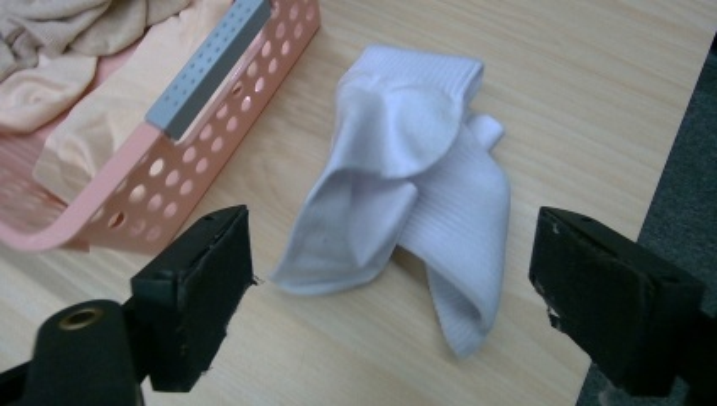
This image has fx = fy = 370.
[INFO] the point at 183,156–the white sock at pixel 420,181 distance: 4.8 inches.
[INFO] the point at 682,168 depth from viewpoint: 34.3 inches.
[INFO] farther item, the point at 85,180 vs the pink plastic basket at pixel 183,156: The point at 85,180.
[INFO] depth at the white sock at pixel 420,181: 7.3 inches.
